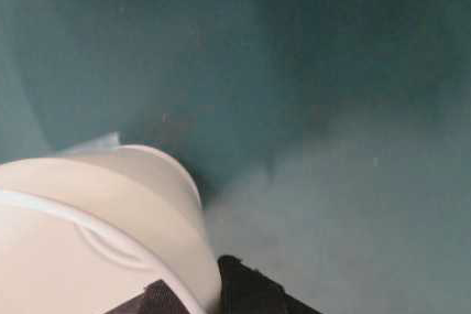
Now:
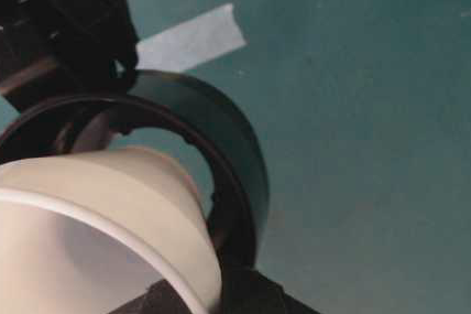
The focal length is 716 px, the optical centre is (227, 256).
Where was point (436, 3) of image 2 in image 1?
out of view
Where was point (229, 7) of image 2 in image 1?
out of view
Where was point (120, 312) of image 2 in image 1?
on the gripper
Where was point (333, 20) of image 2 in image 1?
out of view
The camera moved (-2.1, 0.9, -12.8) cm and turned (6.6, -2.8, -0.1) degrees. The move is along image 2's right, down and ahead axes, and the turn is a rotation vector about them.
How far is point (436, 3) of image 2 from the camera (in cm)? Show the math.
In image 1: out of view, so can't triangulate
Depth by eye ~ 28.0 cm
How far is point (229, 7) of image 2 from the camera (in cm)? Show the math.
In image 1: out of view, so can't triangulate
Depth by eye ~ 29.2 cm
